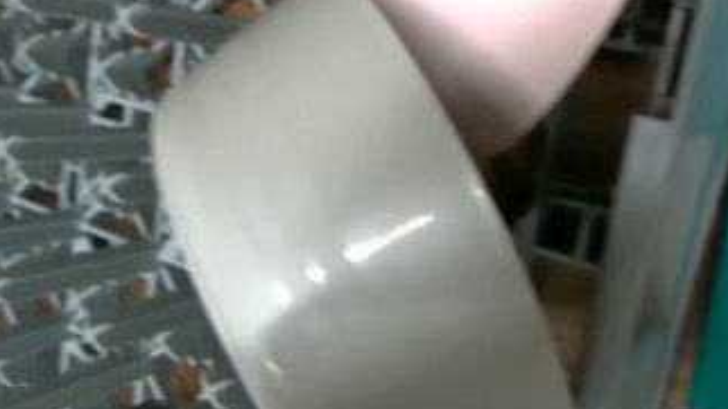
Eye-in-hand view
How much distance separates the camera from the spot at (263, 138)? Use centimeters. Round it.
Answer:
That's 12 centimetres.
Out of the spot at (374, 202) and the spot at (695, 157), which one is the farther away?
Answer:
That's the spot at (695, 157).
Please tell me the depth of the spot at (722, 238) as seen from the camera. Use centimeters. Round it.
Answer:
It's roughly 22 centimetres from the lens.
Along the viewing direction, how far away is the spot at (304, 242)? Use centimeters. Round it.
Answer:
I'd say 12 centimetres.
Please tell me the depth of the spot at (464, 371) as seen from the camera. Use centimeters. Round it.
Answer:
About 12 centimetres.
